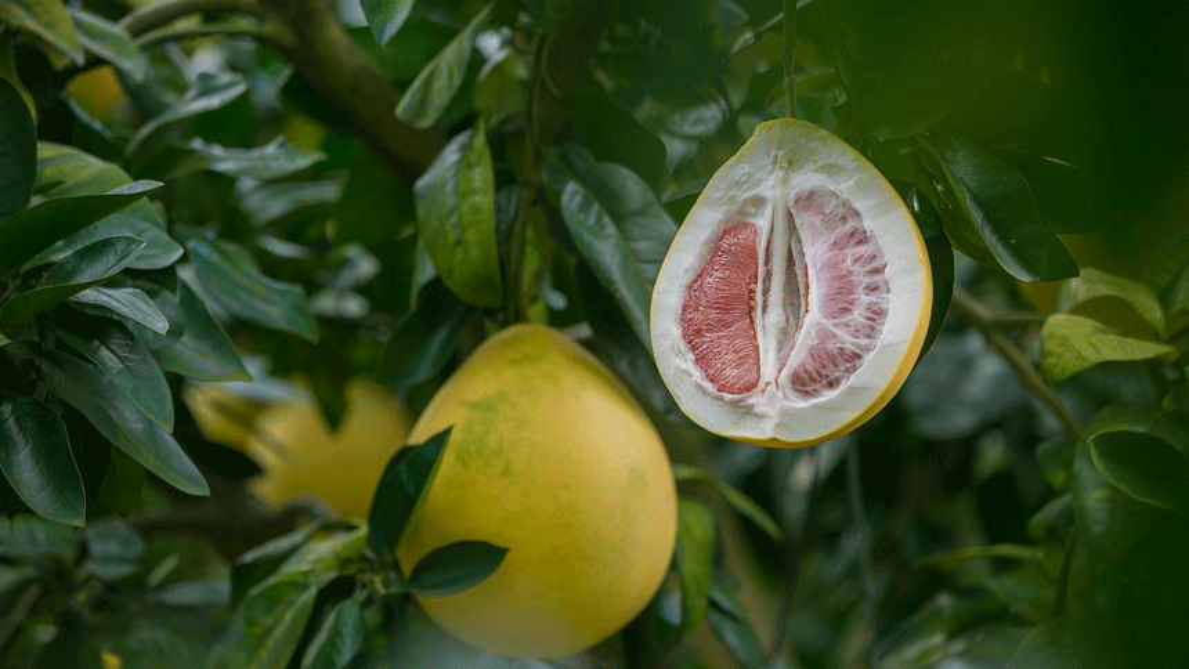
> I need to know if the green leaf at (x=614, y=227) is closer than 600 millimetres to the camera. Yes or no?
No
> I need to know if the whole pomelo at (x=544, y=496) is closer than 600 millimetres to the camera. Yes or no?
No
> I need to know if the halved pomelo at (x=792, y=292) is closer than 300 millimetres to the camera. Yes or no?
No
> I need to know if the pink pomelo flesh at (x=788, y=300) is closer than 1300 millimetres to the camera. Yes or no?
Yes
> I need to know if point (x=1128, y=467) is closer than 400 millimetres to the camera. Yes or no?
No
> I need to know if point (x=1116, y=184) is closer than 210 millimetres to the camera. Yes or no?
No
